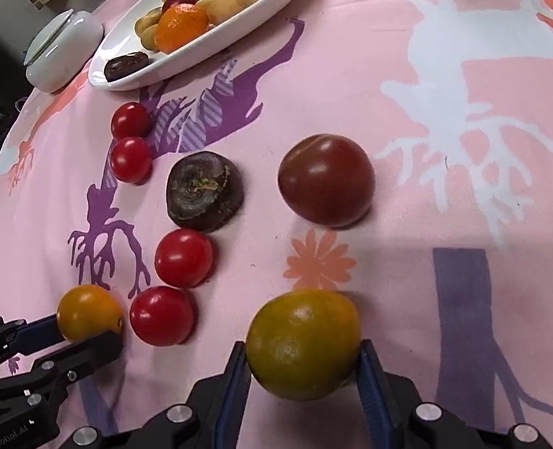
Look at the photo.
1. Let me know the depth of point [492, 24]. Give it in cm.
15.2 cm
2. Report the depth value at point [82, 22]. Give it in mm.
363 mm
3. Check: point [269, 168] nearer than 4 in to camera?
No
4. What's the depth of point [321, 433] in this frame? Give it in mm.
115 mm
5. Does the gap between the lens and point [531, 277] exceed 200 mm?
No
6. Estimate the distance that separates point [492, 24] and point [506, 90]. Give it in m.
0.064 m
